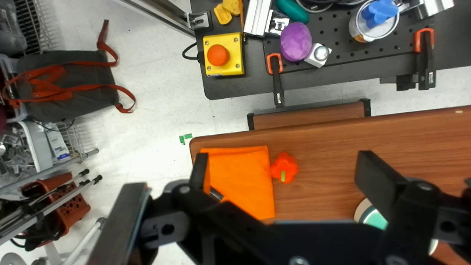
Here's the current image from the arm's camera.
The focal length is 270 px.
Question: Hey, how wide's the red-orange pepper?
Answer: roughly 44 mm

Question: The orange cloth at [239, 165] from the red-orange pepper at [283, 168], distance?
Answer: Close to 99 mm.

